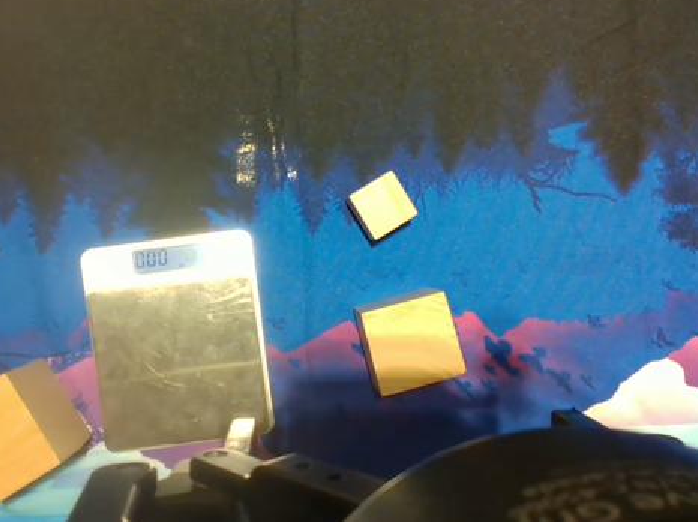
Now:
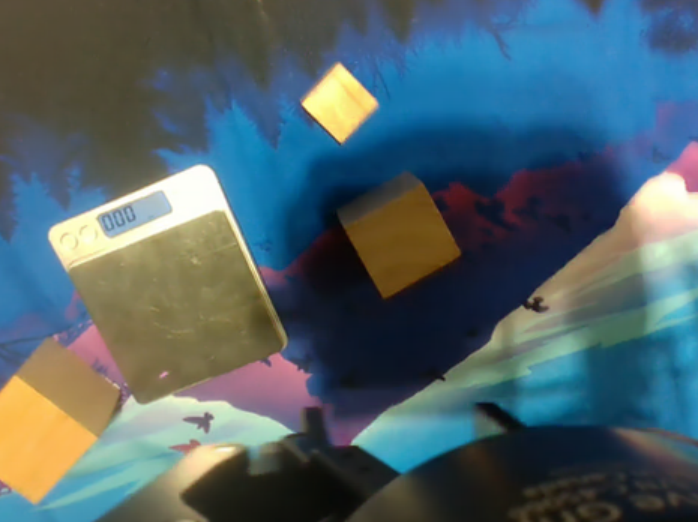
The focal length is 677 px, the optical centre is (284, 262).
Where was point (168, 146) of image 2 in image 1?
[216, 207]
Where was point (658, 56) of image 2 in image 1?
[673, 246]
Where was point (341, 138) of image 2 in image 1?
[374, 239]
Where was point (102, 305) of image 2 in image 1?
[108, 336]
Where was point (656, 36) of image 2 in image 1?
[675, 227]
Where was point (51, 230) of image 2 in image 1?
[85, 253]
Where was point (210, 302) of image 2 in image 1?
[211, 361]
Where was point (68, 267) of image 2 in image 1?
[88, 291]
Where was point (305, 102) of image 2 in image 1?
[352, 197]
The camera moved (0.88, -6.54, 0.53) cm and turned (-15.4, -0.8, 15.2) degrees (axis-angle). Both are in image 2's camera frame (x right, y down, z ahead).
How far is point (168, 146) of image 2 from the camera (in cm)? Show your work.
In image 1: (216, 207)
Lens distortion: small
Without the rotation = (216, 207) rotated by (15.4, 0.8, -15.2) degrees = (184, 38)
Shift in y = 38 - 146 = -108 px
Pixels from centre = 38 - 262 = -224 px
Depth = (focal length * move down - pixels from centre * move ahead) / shift = (677 * (-6.54) - (-224) * 0.53) / (-108) = (-4427.58 - (-118.72)) / (-108) = -4308.86 / (-108) = 39.9 cm
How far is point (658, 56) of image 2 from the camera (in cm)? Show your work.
In image 1: (673, 246)
Lens distortion: small
Without the rotation = (673, 246) rotated by (15.4, 0.8, -15.2) degrees = (667, -54)
Shift in y = -54 - 56 = -110 px
Pixels from centre = -54 - 262 = -316 px
Depth = (focal length * move down - pixels from centre * move ahead) / shift = (677 * (-6.54) - (-316) * 0.53) / (-110) = (-4427.58 - (-167.48)) / (-110) = -4260.1 / (-110) = 38.7 cm
